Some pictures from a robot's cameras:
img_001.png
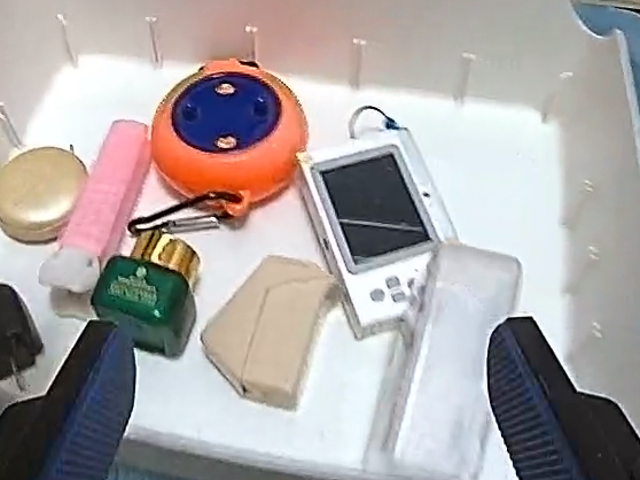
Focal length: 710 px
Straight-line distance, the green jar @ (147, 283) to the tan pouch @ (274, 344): 5.6 centimeters.
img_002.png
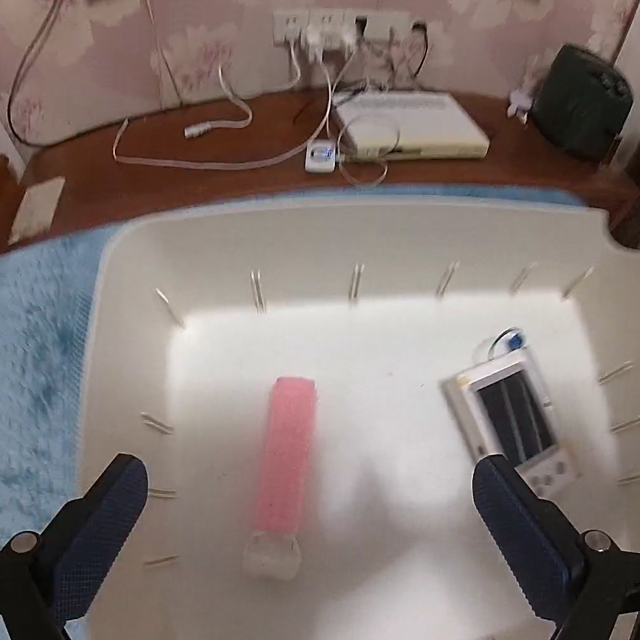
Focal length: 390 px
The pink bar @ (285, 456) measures 2.3 centimeters across.
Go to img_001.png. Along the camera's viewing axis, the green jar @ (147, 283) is 27.6 centimeters out.
